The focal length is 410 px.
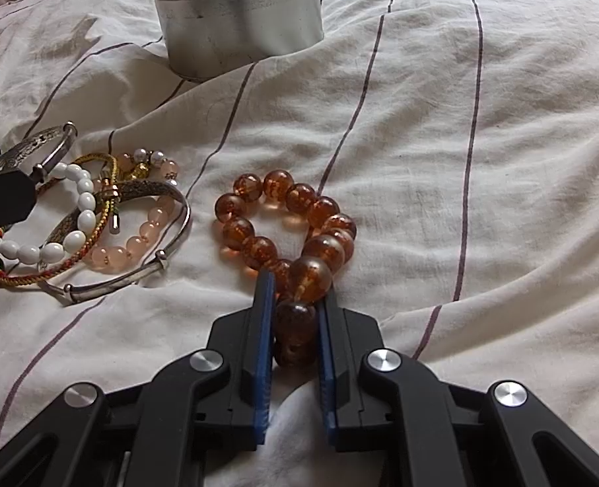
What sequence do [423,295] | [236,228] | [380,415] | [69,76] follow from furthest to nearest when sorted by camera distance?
[69,76] > [236,228] > [423,295] > [380,415]

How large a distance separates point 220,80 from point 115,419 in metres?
0.153

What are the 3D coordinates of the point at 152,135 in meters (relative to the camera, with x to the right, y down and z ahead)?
(-0.068, -0.048, 0.173)

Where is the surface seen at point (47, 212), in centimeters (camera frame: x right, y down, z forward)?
(-11.7, -1.1, 16.2)

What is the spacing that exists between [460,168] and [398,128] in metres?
0.033

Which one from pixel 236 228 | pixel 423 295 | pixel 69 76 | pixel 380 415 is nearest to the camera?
pixel 380 415

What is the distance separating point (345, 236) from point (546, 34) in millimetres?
168

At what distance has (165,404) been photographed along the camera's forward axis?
0.068 m

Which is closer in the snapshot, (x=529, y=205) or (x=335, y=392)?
(x=335, y=392)

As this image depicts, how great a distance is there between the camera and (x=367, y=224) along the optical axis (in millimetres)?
139

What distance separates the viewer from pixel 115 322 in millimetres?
114

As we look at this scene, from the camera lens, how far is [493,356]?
9.8cm

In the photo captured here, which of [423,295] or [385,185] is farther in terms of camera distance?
[385,185]

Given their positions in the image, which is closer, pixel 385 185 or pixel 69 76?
pixel 385 185

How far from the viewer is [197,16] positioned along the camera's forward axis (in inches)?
6.78

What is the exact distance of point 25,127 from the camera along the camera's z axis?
0.165 m

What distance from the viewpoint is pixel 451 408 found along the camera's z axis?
0.074m

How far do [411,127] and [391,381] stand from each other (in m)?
0.118

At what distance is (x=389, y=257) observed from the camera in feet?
0.423

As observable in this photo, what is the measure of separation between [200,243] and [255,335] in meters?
0.061

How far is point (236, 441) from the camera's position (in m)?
0.071

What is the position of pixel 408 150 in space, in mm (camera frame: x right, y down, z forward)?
(44, -37, 155)

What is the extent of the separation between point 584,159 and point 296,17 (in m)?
0.156
